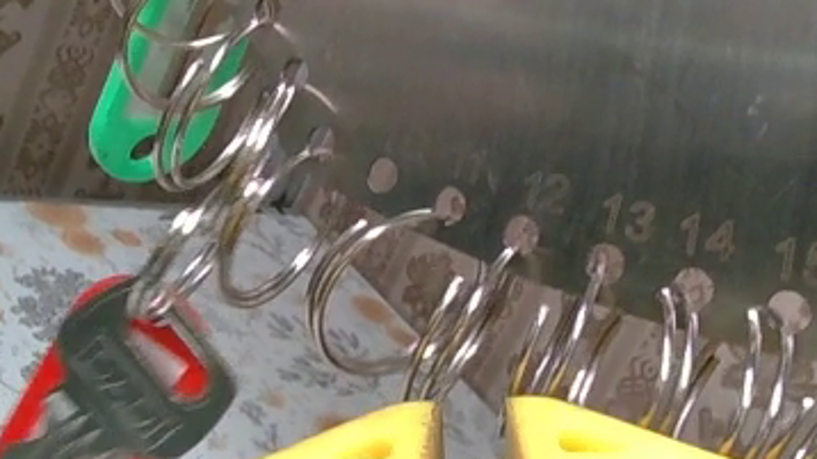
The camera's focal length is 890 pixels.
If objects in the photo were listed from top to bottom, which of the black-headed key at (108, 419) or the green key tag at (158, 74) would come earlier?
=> the green key tag
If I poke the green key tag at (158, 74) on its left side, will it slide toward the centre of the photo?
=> yes
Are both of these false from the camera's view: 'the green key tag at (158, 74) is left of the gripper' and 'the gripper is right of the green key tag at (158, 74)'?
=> no
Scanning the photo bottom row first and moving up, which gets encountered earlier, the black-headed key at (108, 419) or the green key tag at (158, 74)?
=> the black-headed key
